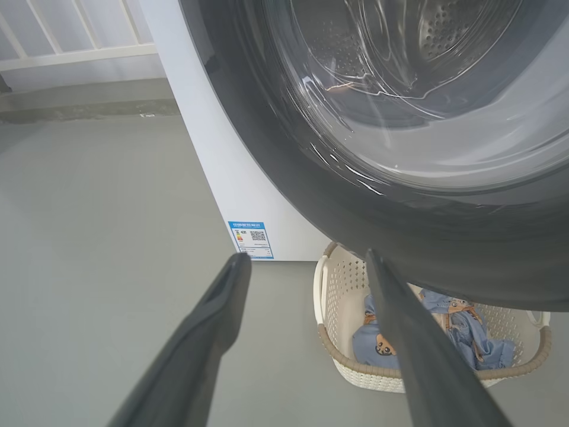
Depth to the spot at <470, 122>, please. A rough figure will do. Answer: About 35 cm.
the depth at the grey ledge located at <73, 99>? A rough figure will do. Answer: About 113 cm.
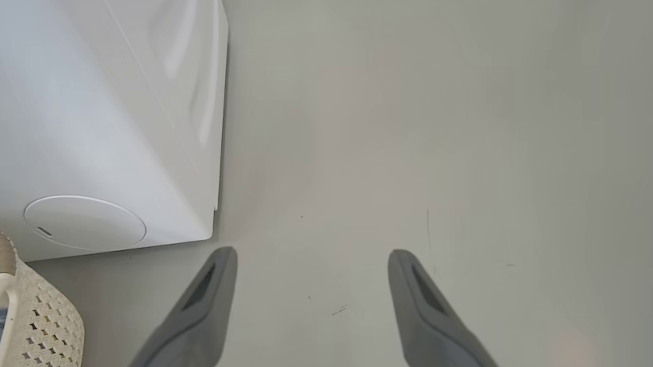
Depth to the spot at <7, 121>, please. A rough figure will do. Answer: About 24 cm.
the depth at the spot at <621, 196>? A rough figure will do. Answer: About 41 cm.
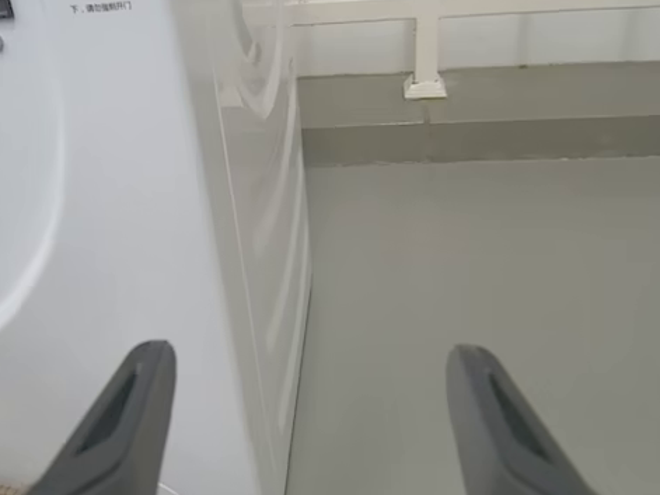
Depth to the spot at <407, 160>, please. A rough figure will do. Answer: About 111 cm.
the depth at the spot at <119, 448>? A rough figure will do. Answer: About 8 cm.
